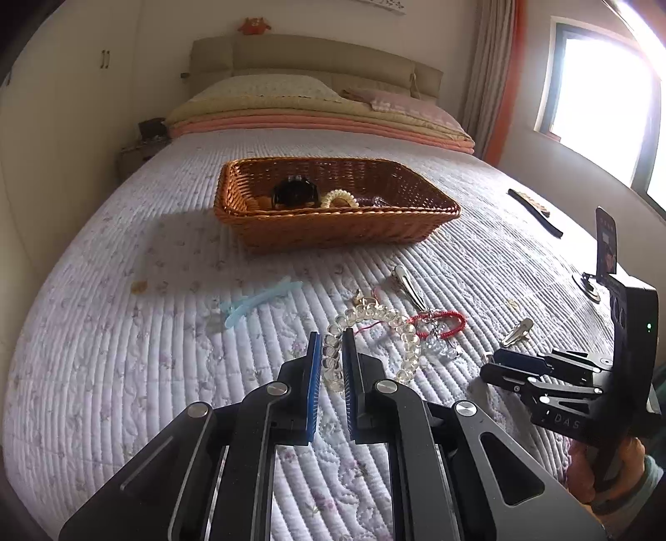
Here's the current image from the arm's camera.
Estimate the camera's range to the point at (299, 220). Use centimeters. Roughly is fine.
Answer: 22 centimeters
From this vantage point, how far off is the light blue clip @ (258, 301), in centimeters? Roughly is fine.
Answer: 21 centimeters
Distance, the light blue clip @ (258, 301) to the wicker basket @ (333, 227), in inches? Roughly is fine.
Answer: 4 inches
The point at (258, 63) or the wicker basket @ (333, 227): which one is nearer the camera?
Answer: The wicker basket @ (333, 227)
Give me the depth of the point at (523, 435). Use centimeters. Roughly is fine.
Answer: 13 centimeters
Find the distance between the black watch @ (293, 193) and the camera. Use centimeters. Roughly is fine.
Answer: 29 centimeters
